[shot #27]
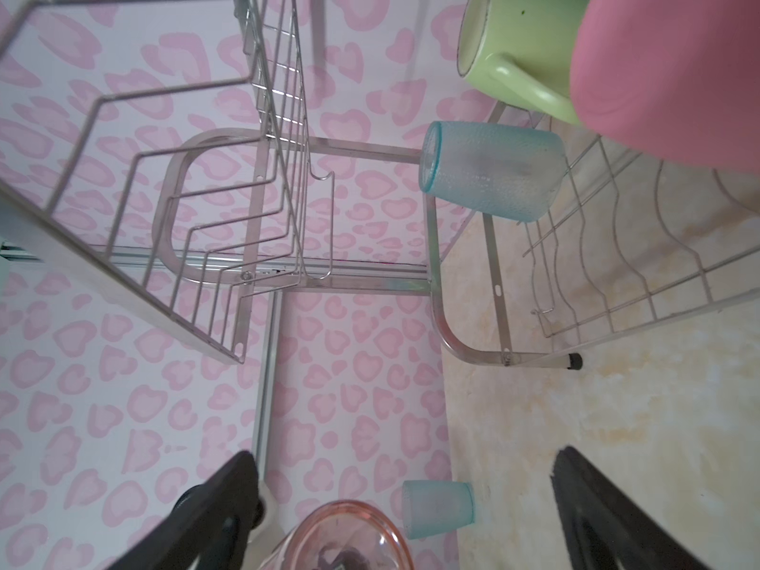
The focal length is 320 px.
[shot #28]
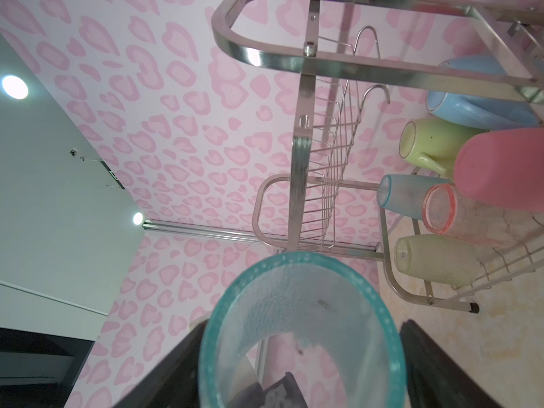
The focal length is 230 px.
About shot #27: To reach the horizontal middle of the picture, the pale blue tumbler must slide left.
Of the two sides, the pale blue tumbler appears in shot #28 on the right.
